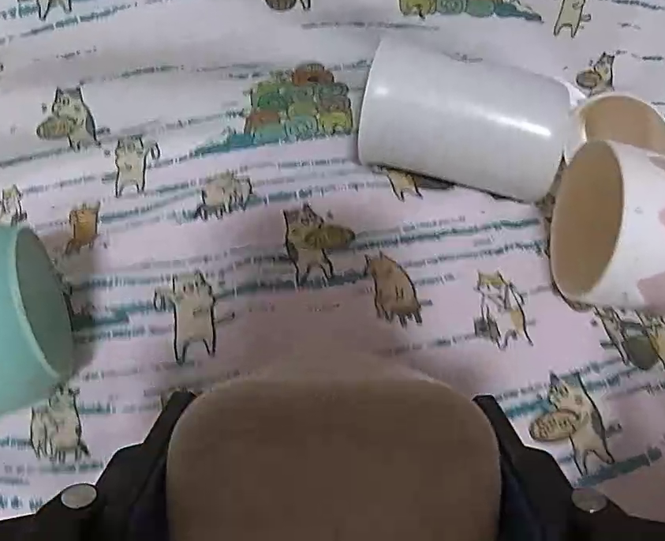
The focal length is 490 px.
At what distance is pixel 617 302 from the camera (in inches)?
8.04

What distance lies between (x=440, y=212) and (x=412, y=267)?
4.6 centimetres

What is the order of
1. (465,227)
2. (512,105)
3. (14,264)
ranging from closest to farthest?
(14,264), (512,105), (465,227)

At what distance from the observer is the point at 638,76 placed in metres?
0.332

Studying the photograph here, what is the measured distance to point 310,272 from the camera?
25.3 centimetres

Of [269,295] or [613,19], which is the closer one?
[269,295]

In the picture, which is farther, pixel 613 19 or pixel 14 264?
pixel 613 19

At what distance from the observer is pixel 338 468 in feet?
0.271

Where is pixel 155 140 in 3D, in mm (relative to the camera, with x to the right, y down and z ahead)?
(-118, -87, 301)

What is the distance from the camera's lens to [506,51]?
0.980 feet

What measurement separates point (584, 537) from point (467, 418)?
0.107ft

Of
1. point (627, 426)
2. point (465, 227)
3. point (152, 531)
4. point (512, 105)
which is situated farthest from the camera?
point (465, 227)

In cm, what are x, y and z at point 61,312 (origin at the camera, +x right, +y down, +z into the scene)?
(-12.9, 2.0, 20.5)

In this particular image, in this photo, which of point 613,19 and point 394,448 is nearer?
point 394,448

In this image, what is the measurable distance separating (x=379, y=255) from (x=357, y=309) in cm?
3.7

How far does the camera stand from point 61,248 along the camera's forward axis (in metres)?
0.262

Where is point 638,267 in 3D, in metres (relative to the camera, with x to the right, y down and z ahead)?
(0.135, -0.002, 0.184)

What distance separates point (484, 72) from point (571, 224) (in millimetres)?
95

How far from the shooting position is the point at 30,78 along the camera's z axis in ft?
0.760

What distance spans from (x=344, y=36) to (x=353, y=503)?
0.871ft

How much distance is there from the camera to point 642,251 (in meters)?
0.180

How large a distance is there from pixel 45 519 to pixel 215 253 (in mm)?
204

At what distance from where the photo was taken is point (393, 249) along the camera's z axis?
262 mm
